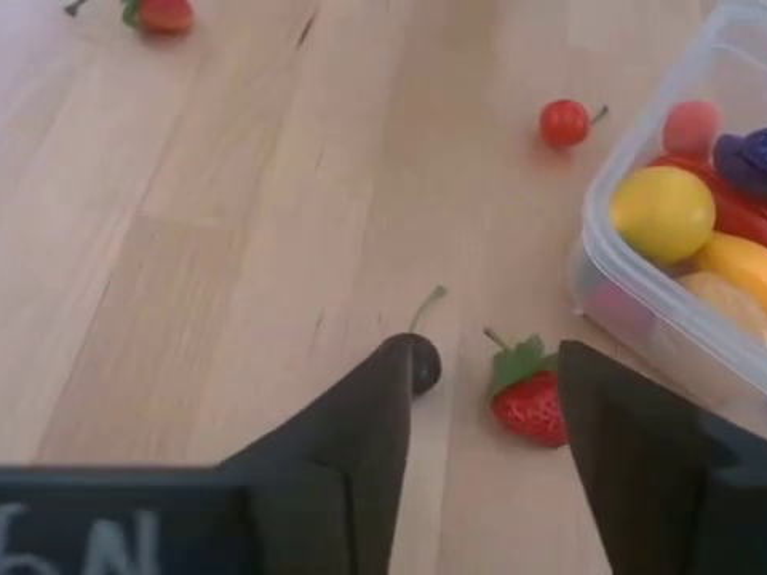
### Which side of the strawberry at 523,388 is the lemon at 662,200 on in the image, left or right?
right

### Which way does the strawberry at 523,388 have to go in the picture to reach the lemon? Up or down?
up

